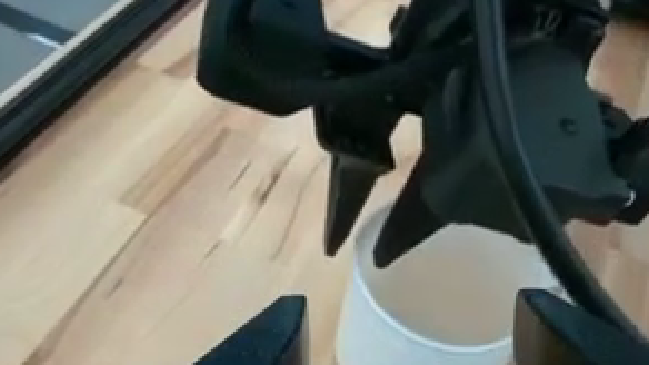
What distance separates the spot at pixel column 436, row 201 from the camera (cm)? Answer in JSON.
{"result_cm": 22.0}

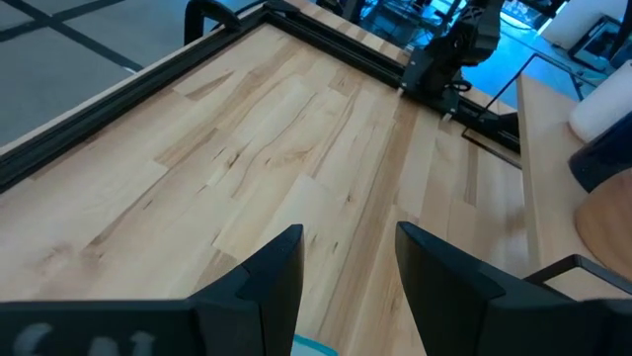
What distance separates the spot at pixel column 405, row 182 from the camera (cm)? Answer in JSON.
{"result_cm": 48.8}

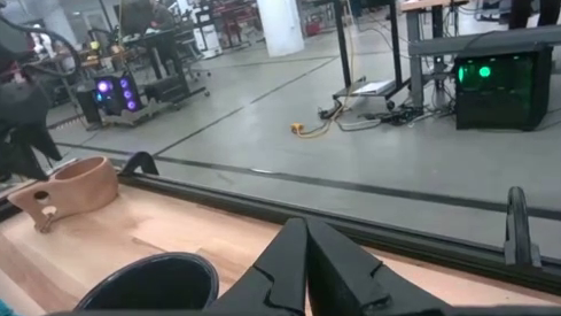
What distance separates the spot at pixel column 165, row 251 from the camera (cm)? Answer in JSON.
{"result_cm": 44.6}

